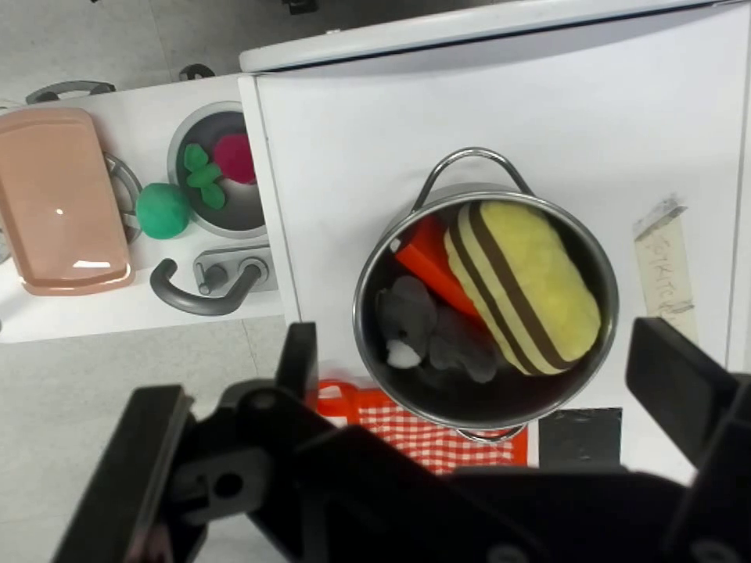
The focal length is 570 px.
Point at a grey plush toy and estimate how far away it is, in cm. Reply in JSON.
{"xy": [412, 320], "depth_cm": 29.3}
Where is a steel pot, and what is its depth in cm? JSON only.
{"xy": [475, 403], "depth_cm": 29.4}
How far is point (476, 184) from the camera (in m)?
0.292
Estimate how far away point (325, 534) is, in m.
0.099
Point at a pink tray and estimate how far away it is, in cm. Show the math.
Pixel: (53, 204)
Edge pixels: (26, 109), (82, 293)
Apparent size = sqrt((82 - 26)**2 + (293 - 109)**2) = 192 px
Real size ~ 22.1 cm
Depth = focal length * real size / apparent size = 570 * 22.1 / 192 = 65.6 cm
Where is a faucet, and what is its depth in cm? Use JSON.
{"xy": [209, 300], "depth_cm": 57.9}
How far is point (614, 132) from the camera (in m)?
0.290
